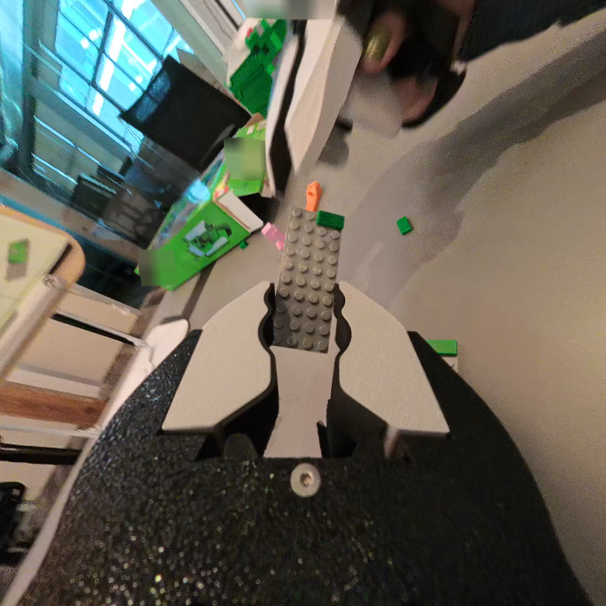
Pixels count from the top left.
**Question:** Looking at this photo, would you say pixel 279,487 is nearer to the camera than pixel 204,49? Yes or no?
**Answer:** yes

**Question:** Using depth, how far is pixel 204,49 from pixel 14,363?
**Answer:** around 456.5 cm

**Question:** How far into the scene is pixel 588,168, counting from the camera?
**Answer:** around 13.7 cm

